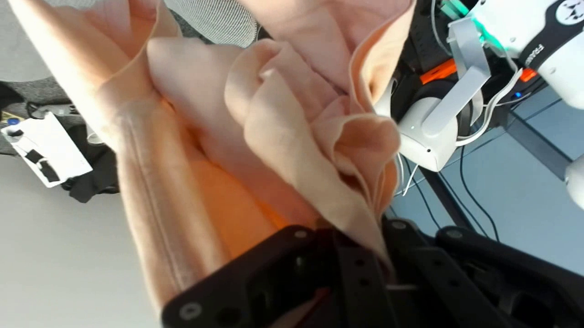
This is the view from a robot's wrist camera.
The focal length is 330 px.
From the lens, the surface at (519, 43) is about 52.0 cm away.
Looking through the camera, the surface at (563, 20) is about 47.1 cm away.
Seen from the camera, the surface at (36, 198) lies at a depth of 143.0 cm.
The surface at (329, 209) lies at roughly 12.3 cm from the camera.
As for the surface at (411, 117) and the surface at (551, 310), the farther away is the surface at (411, 117).
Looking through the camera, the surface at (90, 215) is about 158.4 cm away.
